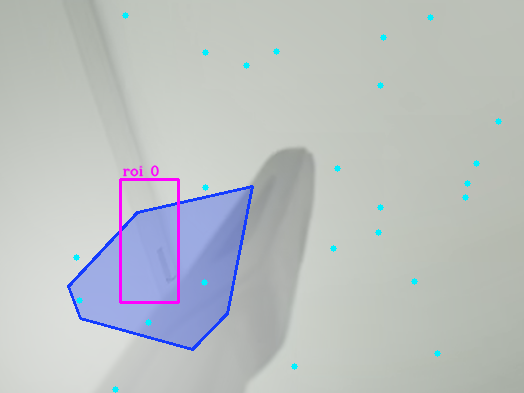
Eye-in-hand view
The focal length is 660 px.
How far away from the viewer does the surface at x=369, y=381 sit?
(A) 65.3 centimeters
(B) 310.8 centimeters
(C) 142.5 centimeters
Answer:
(A)
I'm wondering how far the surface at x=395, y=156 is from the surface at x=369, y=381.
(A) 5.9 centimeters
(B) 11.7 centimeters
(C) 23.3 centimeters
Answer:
(C)
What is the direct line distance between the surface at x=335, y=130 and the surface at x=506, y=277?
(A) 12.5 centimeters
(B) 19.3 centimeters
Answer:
(B)
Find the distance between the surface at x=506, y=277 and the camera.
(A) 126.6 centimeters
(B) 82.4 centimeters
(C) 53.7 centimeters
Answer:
(C)
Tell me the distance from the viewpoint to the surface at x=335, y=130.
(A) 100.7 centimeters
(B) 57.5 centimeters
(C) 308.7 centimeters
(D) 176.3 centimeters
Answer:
(B)
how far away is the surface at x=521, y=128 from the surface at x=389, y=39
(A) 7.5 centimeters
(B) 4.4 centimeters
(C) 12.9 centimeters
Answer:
(C)
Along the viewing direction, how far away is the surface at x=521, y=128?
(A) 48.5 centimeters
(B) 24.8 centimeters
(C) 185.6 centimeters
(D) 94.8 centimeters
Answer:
(A)
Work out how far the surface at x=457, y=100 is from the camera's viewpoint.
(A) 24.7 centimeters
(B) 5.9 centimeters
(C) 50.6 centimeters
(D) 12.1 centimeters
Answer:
(C)
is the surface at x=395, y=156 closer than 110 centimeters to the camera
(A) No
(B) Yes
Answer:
(B)
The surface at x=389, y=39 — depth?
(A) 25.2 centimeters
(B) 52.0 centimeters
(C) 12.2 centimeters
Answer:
(B)
